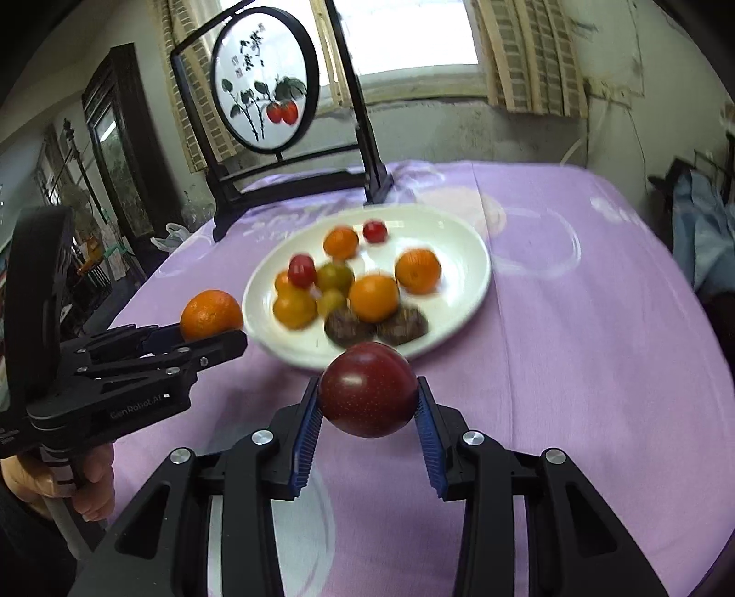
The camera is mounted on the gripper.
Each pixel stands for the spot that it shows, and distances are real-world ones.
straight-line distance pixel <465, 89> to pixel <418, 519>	1.101 metres
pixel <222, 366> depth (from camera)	0.265 metres
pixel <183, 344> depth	0.132 metres
